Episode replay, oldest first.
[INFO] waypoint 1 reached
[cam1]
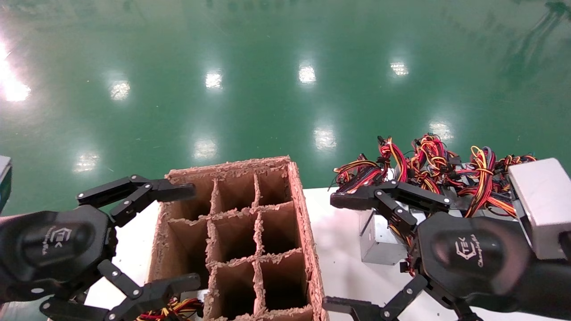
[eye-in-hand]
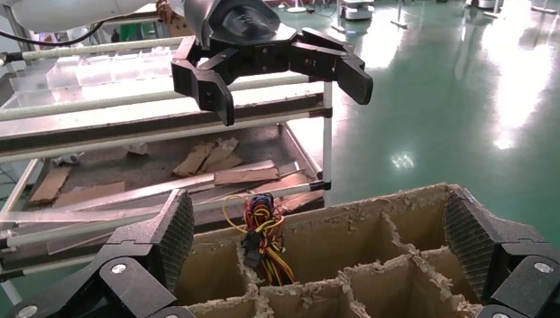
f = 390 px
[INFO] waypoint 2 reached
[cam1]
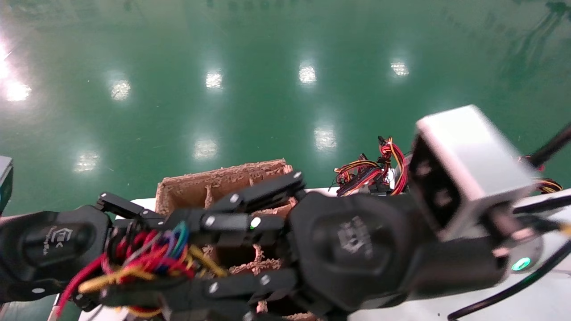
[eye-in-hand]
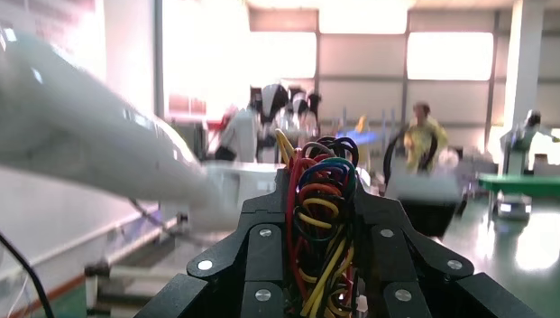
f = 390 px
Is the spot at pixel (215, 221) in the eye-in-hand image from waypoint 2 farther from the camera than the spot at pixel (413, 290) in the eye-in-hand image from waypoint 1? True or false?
true
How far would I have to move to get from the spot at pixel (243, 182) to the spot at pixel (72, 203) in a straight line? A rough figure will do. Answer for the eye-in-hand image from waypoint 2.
3010 mm
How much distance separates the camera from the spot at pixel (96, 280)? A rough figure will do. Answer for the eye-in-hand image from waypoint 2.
1149 mm
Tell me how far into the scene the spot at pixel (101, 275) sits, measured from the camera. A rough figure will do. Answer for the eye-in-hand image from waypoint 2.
1120 mm
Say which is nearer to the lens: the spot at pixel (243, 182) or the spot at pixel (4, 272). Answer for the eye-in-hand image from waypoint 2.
the spot at pixel (243, 182)
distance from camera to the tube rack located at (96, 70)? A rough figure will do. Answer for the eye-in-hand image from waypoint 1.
1466 mm
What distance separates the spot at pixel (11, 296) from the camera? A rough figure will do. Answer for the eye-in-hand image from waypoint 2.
2588 mm
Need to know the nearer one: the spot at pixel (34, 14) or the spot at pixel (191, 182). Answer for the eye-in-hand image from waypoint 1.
the spot at pixel (34, 14)
